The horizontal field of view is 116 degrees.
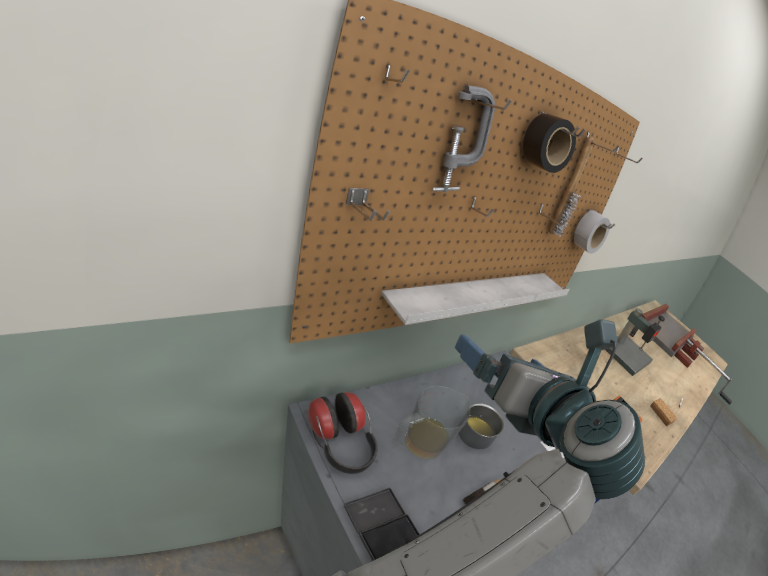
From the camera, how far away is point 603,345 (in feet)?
1.002

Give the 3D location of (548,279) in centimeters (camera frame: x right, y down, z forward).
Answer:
(46.2, -2.4, 100.1)

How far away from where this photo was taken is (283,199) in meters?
0.567

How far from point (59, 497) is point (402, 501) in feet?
3.156

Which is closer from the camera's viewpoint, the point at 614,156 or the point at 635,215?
the point at 614,156

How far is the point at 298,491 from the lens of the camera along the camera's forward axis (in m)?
0.914

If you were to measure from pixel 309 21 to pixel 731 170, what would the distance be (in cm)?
269.5

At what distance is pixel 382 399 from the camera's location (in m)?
0.946

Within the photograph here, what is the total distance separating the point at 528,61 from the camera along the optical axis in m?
0.581

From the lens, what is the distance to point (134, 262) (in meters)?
0.498

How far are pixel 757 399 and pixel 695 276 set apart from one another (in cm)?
165.2

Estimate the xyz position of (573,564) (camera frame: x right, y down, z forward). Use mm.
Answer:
(942, 1375, 1378)

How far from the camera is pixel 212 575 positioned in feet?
3.538

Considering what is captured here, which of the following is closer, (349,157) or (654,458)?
(349,157)

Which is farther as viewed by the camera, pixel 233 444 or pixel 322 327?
pixel 233 444

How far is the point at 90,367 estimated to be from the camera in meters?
0.548

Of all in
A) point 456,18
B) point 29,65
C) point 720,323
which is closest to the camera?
point 29,65

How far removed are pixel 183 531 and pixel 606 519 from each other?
210.5 cm

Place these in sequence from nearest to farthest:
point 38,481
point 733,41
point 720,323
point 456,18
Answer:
point 456,18, point 38,481, point 733,41, point 720,323

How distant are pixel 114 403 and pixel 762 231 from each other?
459.0 cm

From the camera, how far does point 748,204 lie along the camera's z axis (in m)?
2.432

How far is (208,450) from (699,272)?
3655 millimetres

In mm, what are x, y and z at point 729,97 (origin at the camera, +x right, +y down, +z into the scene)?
(1668, -920, 1129)
